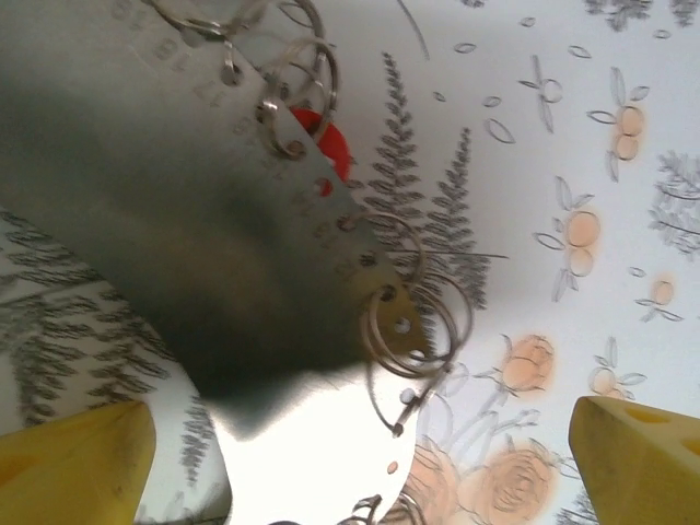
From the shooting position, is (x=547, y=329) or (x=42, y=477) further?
(x=547, y=329)

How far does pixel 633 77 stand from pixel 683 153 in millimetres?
33

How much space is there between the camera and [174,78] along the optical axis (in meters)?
0.086

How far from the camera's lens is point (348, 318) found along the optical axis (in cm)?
10.1

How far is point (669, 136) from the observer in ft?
0.445

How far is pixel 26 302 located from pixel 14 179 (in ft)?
0.081

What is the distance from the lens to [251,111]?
0.091m

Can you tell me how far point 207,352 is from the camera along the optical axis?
9.3 cm

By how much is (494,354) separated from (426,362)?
0.023m

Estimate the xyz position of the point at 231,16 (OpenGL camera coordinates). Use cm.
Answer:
(-2.6, 5.3, -9.1)

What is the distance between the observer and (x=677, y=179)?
139 mm

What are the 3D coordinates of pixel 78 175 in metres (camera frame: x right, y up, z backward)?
(-0.053, 0.017, -0.081)

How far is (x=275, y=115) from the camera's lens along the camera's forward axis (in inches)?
3.66

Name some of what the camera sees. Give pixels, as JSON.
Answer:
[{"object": "keyring", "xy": [369, 329]}]

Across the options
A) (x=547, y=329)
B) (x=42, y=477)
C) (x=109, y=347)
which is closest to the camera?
(x=42, y=477)

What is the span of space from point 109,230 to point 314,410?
0.200 feet

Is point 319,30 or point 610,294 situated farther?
point 610,294

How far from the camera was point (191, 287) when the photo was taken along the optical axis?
0.294 ft
